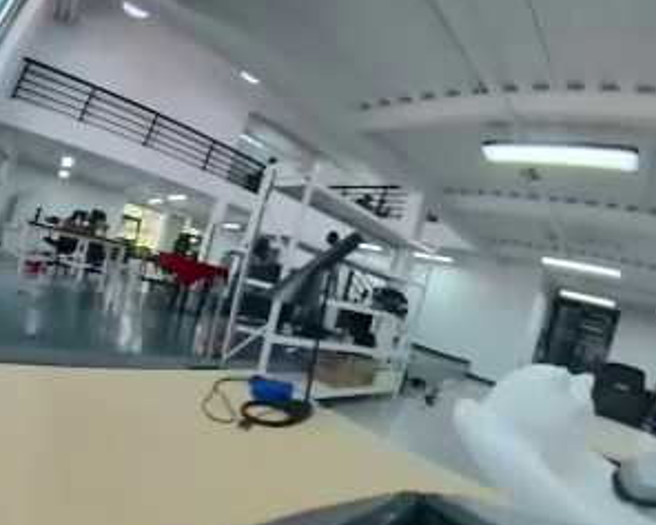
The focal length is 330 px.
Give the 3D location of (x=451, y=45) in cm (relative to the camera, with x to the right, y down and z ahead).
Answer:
(65.7, -133.6, 180.9)

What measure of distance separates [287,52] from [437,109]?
1.17 metres

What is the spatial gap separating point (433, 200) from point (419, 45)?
7.220 feet

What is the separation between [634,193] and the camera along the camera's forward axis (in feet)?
7.27

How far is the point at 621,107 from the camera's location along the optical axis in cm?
138.4

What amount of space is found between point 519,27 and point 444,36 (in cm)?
44.7

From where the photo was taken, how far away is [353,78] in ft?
8.26

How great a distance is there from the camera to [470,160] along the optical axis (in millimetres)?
3071

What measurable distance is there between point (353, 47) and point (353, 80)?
1.277ft

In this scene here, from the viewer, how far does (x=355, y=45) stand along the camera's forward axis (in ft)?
7.01

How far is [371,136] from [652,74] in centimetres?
230.5

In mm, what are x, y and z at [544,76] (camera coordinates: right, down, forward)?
(1208, -1193, 1675)

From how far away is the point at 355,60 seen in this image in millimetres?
2299

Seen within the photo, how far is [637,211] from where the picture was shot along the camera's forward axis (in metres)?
2.41

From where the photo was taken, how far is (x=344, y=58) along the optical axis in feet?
7.57

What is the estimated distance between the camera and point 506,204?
3.46 meters

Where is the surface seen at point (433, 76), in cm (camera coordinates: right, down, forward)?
(65.5, -130.5, 214.9)
